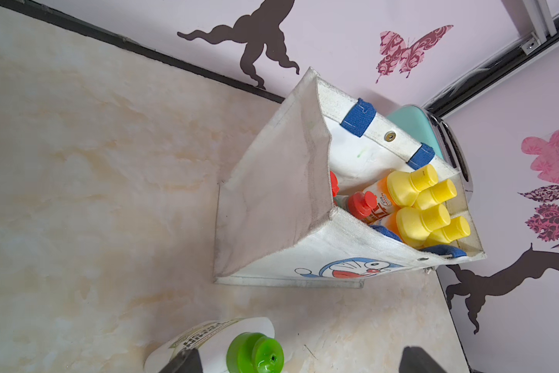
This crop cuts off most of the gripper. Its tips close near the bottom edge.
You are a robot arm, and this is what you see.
closest to end effector among the white shopping bag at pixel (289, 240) and the smooth yellow cap at pixel (404, 183): The white shopping bag.
